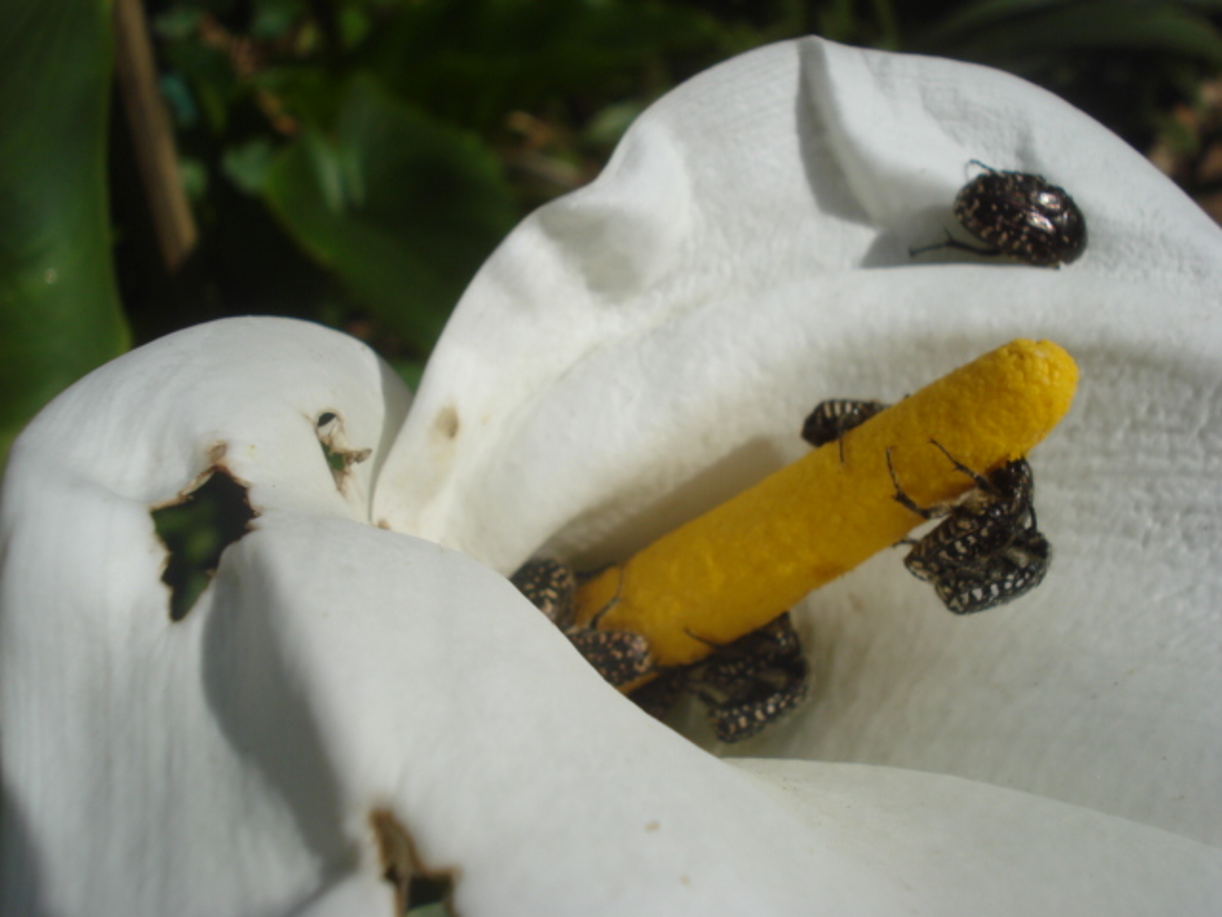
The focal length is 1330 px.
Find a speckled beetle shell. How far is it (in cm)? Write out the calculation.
Position in the image: (1022, 216)
Endpoints: (959, 191), (1085, 243)
Span in pixels = √((1085 − 959)² + (243 − 191)²) = 136 px
True span ≈ 1.1 cm
Depth = focal length × true span / span in pixels = 1330 × 1.1 / 136 = 10.8 cm
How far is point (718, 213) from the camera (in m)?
0.113
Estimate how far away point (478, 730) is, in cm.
7.8
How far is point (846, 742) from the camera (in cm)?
11.0
